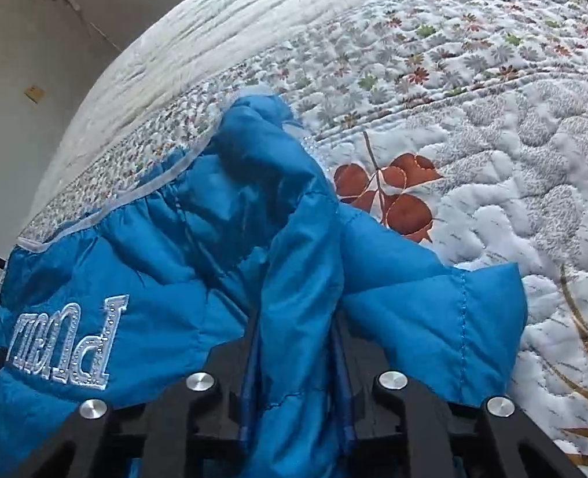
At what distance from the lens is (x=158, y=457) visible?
53 millimetres

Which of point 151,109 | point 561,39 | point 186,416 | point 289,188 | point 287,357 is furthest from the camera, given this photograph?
point 151,109

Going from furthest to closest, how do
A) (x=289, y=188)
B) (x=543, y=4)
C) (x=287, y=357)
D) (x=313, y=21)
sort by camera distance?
1. (x=313, y=21)
2. (x=543, y=4)
3. (x=289, y=188)
4. (x=287, y=357)

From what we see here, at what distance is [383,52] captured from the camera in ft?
0.705

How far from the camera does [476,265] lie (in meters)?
0.130

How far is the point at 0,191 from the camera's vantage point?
1092 millimetres

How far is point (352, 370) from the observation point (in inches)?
3.31

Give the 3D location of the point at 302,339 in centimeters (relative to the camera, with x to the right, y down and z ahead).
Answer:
(0.2, 2.8, 9.8)

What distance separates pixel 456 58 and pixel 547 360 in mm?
175

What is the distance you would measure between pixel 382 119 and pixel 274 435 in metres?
0.172

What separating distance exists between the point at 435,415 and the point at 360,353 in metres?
0.030

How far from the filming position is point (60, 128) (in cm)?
138.5

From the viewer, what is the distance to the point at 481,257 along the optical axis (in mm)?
130

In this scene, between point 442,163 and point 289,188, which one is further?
point 442,163

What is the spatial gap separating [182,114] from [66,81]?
1641 mm

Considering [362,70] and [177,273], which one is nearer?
[177,273]

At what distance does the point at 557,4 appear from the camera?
17.4 centimetres

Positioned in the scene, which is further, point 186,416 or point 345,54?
point 345,54

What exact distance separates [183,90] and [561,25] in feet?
1.328

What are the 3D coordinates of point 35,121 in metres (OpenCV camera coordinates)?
(-1.203, -0.526, 1.263)

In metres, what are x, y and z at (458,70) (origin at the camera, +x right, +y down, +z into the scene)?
(0.097, -0.098, 0.176)

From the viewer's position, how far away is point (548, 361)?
3.82 inches

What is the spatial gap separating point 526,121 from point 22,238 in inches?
34.44
